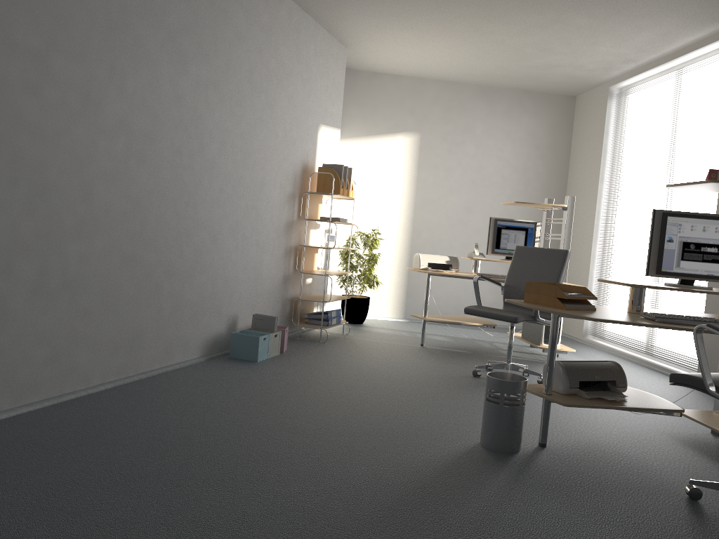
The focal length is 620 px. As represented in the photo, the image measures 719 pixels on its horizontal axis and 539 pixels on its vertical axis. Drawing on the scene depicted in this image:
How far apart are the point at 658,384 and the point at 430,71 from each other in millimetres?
4231

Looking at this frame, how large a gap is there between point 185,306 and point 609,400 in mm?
2787

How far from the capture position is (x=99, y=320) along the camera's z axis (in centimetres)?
358

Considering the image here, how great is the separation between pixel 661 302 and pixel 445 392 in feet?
9.36

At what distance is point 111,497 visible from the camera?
7.42 feet

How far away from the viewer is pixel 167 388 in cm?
378

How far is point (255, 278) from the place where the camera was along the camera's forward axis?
5275 millimetres

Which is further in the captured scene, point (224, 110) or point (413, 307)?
point (413, 307)

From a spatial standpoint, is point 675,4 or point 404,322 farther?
point 404,322

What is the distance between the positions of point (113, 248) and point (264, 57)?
223 cm

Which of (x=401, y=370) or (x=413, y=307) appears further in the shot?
(x=413, y=307)

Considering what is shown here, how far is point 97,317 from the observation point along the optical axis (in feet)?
11.7

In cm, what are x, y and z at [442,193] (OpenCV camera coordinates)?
(103, -94, 771)

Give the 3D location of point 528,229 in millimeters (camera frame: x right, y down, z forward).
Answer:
(1678, -394, 6186)

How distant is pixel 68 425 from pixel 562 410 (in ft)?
9.58

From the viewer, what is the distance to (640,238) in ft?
20.8

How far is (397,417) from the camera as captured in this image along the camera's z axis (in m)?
3.57

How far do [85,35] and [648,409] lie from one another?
137 inches

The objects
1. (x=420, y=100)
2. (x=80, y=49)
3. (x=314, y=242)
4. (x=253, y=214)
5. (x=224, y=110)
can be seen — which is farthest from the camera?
(x=420, y=100)

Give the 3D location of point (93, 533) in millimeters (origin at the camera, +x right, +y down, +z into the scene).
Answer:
(-856, 849, 2005)

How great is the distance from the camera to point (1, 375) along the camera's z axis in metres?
3.00

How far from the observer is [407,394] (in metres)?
4.14

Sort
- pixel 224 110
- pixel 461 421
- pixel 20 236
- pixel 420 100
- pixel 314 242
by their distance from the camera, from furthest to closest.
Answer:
1. pixel 420 100
2. pixel 314 242
3. pixel 224 110
4. pixel 461 421
5. pixel 20 236
